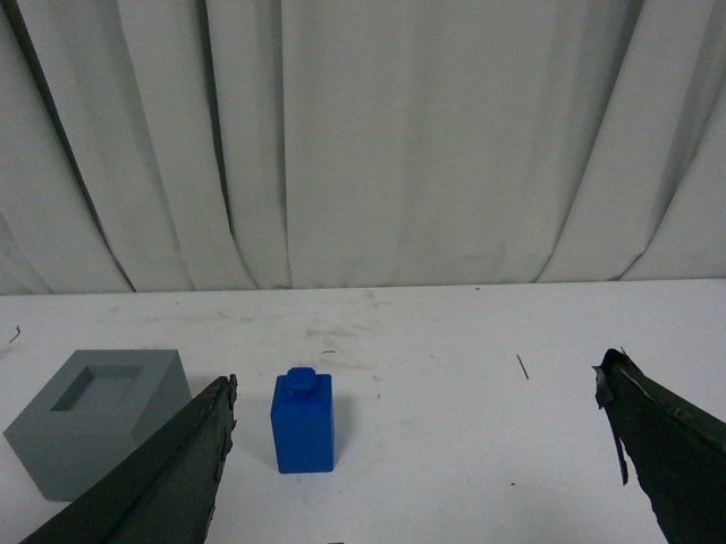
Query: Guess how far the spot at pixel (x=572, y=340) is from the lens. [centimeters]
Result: It's about 51.8cm away.
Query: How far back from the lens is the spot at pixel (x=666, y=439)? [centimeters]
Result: Around 8.1cm.
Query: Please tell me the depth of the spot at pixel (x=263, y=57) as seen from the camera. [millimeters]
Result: 431mm or so.
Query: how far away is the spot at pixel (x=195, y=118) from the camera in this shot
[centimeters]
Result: Looks like 45.3cm.
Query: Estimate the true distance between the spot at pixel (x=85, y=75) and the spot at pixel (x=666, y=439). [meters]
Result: I get 0.535m.
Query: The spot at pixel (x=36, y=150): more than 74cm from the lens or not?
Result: nope
